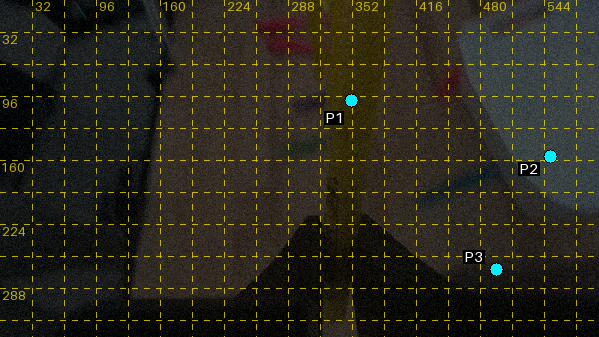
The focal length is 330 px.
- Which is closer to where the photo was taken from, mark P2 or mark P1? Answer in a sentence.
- Comparing mark P2 and mark P1, the smaller distance from the camera belongs to mark P1.
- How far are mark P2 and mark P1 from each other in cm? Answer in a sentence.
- distance from mark P2 to mark P1 is roughly 34.1 cm
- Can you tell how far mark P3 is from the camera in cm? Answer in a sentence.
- In camera coordinates, mark P3 has a depth of 29.9 cm.
